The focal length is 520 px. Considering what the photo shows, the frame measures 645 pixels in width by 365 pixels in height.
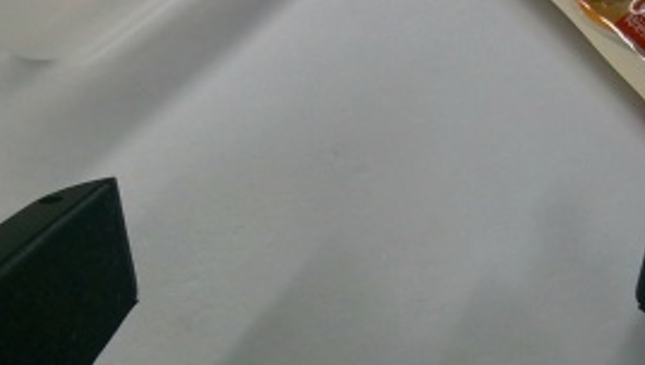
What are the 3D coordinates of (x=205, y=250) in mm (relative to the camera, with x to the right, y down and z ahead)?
(-31, 19, 141)

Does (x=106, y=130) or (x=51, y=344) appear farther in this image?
(x=106, y=130)

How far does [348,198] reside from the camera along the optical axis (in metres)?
0.140

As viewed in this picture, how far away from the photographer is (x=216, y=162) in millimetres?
155

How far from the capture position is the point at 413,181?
0.138 meters

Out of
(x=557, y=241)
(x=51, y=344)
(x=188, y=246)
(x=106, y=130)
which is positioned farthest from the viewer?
(x=106, y=130)

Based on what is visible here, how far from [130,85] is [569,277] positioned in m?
0.145

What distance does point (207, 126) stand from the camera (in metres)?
0.162

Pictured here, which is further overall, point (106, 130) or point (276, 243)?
point (106, 130)

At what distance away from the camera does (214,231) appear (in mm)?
143

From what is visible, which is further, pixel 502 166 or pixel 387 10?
pixel 387 10

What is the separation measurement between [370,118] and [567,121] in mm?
54

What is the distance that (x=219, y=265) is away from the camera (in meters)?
0.138

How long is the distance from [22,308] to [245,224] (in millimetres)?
78

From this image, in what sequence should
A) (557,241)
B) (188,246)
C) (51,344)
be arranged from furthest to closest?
(188,246) > (557,241) > (51,344)

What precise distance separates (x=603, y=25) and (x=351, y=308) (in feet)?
0.338

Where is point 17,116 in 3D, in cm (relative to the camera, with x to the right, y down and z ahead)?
(-10.1, -2.2, 18.0)

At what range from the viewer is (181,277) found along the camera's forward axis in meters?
0.139

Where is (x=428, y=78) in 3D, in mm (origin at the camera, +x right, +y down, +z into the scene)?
(31, -31, 154)

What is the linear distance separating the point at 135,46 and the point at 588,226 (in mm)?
154

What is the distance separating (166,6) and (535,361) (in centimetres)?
16.6

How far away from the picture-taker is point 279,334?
0.125 m

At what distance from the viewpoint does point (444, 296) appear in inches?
4.79
